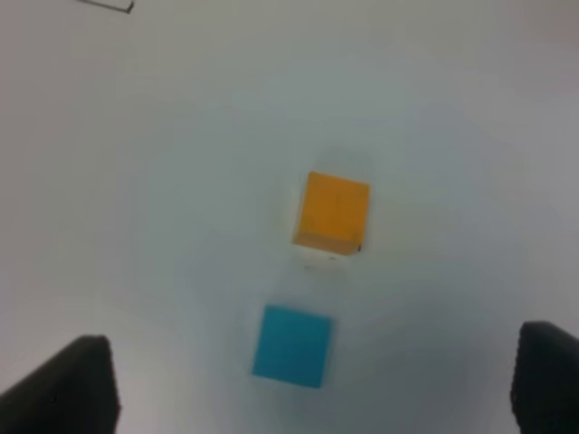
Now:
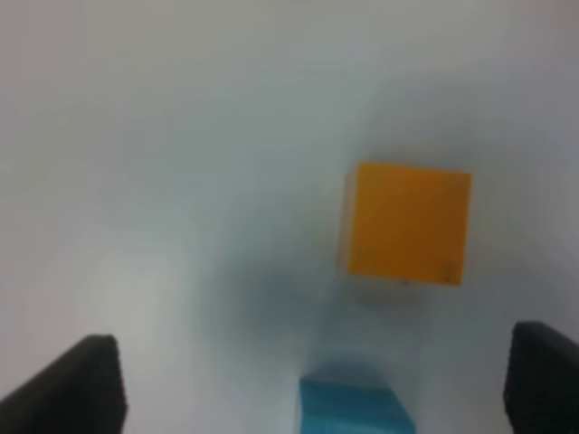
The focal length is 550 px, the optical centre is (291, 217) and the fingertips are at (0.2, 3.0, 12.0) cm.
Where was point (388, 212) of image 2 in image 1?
[324, 199]
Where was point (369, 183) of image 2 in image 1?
[315, 183]
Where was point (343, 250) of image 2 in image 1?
[296, 226]
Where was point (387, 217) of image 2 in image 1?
[323, 201]
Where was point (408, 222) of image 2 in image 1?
[335, 206]
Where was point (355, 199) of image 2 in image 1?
[306, 190]
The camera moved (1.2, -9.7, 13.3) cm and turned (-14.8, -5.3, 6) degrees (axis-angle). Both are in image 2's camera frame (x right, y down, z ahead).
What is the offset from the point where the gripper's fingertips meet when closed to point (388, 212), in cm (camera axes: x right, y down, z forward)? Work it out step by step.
Same point in image 1: (324, 199)
Lens distortion: small
With the camera's turn undone = (324, 199) rotated by (14.8, 5.3, -6) degrees = (368, 45)
Disparity in y = 45 − 212 = -167 px
Pixels from centre = 45 − 217 = -172 px
Depth = (focal length × move down − pixels from centre × move ahead) ÷ disparity = (550 × (-9.7) − (-172) × 13.3) ÷ (-167) = (-5335 − (-2287.6)) ÷ (-167) = -3047.4 ÷ (-167) = 18.2 cm
Right of the camera = (x − centre x) × depth ÷ focal length = (388 − 291) × 18.2 ÷ 550 = 3.2 cm
Down from the camera = (y − centre y) × depth ÷ focal length = (212 − 217) × 18.2 ÷ 550 = -0.2 cm
From the fingertips = (right, down, depth) − fingertips = (3.2, -0.2, 18.2) − (0.2, 3.0, 12.0) = (3.0, -3.2, 6.2) cm
If I closed now, would that point be between the fingertips? no
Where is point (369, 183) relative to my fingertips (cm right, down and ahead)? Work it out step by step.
Same point in image 1: (315, 183)
Lens distortion: small
With the camera's turn undone = (315, 183) rotated by (14.8, 5.3, -6) degrees = (357, 29)
Disparity in y = 29 − 183 = -154 px
Pixels from centre = 29 − 217 = -188 px
Depth = (focal length × move down − pixels from centre × move ahead) ÷ disparity = (550 × (-9.7) − (-188) × 13.3) ÷ (-154) = (-5335 − (-2500.4)) ÷ (-154) = -2834.6 ÷ (-154) = 18.4 cm
Right of the camera = (x − centre x) × depth ÷ focal length = (369 − 291) × 18.4 ÷ 550 = 2.6 cm
Down from the camera = (y − centre y) × depth ÷ focal length = (183 − 217) × 18.4 ÷ 550 = -1.1 cm
From the fingertips = (right, down, depth) − fingertips = (2.6, -1.1, 18.4) − (0.2, 3.0, 12.0) = (2.4, -4.1, 6.4) cm
If I closed now, would that point be between the fingertips? no
